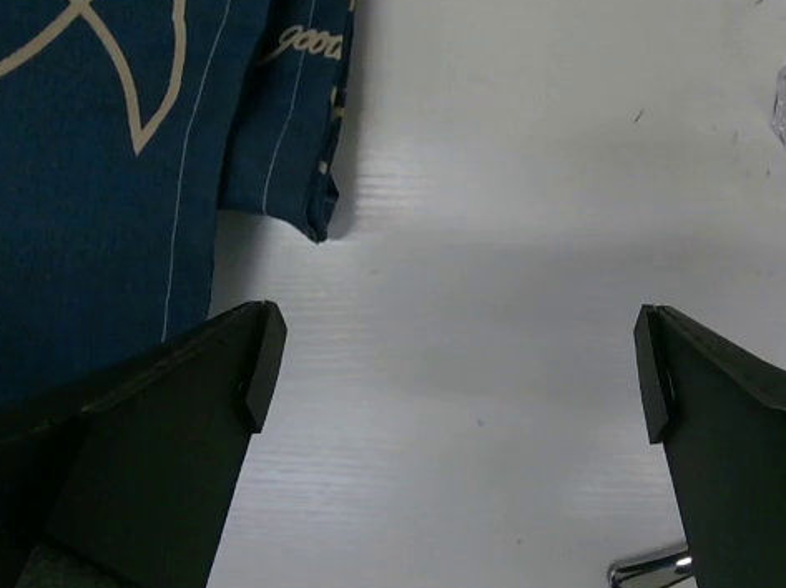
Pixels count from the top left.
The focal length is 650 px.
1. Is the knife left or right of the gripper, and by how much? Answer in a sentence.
To be in line with the knife, the fingertips should slide 8.2 cm right.
